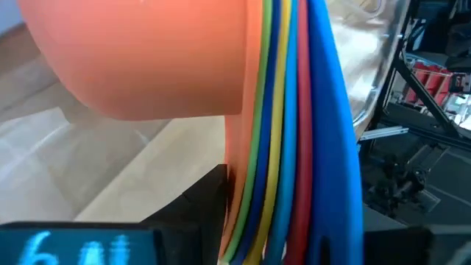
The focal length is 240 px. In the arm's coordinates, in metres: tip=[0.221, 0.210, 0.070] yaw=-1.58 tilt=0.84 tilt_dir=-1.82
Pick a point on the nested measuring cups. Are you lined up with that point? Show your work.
Nested measuring cups: pixel (280, 126)
Spot straight below the gripper: (156, 119)
Gap right in the picture ≈ -0.014 m, ignoring height (the point only appears right of the landing spot because of the viewpoint)
Gap up in the picture ≈ 0.038 m, ignoring height (the point only appears below the landing spot because of the viewpoint)
Picture right, in the arm's axes = (cos(yaw), sin(yaw)) = (cos(-1.58), sin(-1.58)) = (-0.009, -1.000)
Picture up, in the arm's axes = (-sin(yaw), cos(yaw)) = (1.000, -0.009)
Move = gap right × picture right + gap up × picture up = -0.014 × (-0.009, -1.000) + 0.038 × (1.000, -0.009) = (0.038, 0.014) m
Target = tip + move = (0.221, 0.210) + (0.038, 0.014) = (0.259, 0.224) m
Length of the move = √(0.038² + 0.014²) = 0.040 m
Lined up (within 0.02 m)? 0.040 ≥ 0.02, so no
